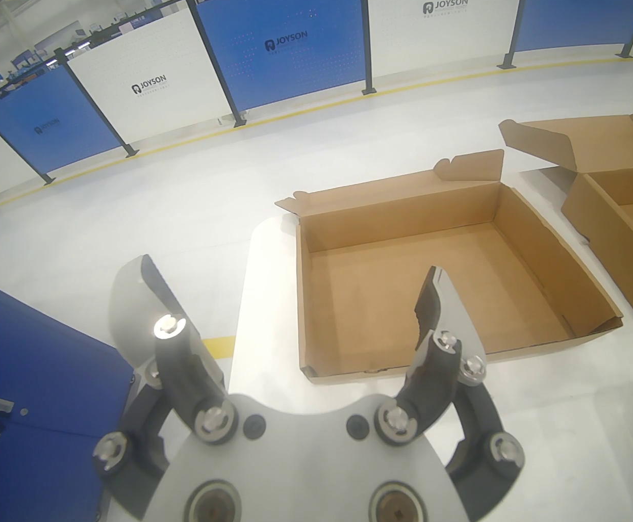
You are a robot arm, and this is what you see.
Input: Give me the depth of pixel x=330, y=107.
Output: Along the camera's viewing axis, pixel x=330, y=107 is 8.5 feet out.
Input: Is pixel x=240, y=372 or pixel x=292, y=165 the nearer one?
Output: In the comparison between pixel x=240, y=372 and pixel x=292, y=165, the closer to the camera is pixel x=240, y=372.
Input: What's the depth to pixel x=155, y=46?
Output: Along the camera's viewing axis, pixel x=155, y=46 is 7.0 feet out.
Input: what depth is pixel x=328, y=284 at
Output: Pixel x=328, y=284 has a depth from the camera of 1.2 feet.
Input: Please report the distance between the lens and pixel x=386, y=8.
Output: Judging by eye, pixel x=386, y=8 is 6.7 feet from the camera.
